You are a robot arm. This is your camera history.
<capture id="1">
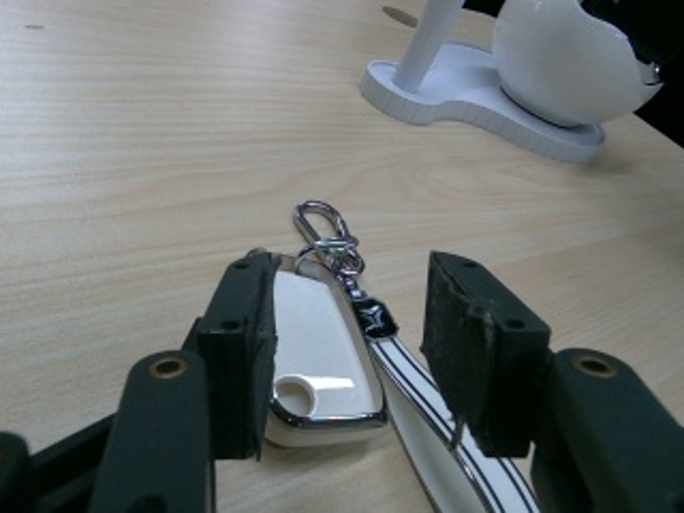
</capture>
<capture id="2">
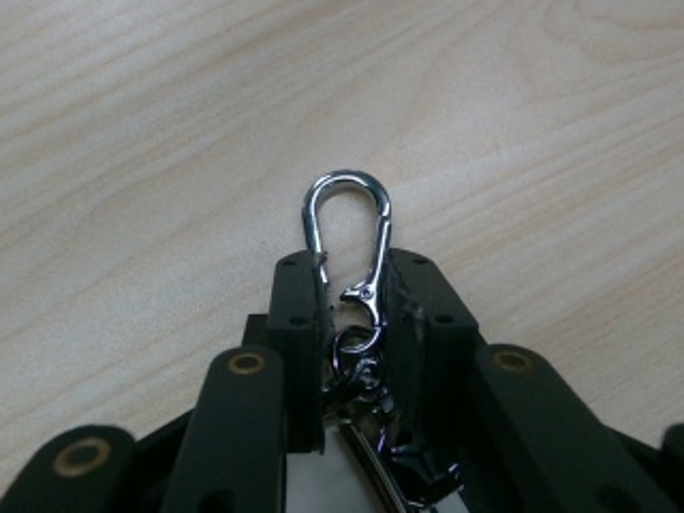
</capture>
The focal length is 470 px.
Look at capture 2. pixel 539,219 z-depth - 12.3 centimeters
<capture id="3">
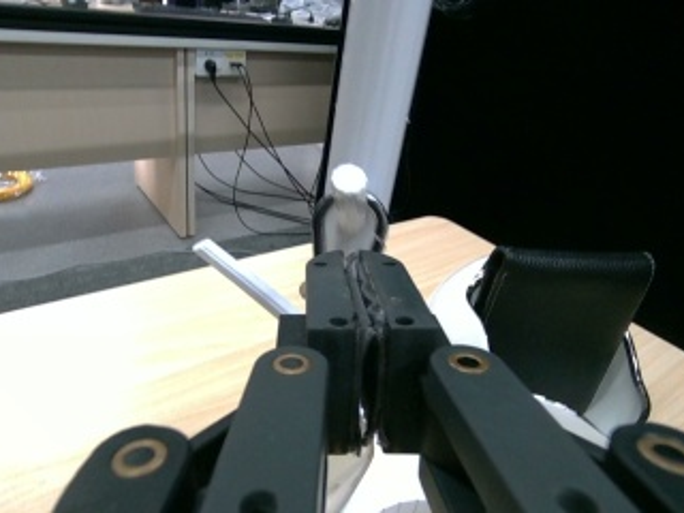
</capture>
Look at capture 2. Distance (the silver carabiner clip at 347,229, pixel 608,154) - 7.4 centimeters
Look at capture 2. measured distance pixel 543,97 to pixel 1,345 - 15.6 centimeters
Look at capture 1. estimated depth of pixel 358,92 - 31.9 centimeters
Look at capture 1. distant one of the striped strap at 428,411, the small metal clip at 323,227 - the small metal clip
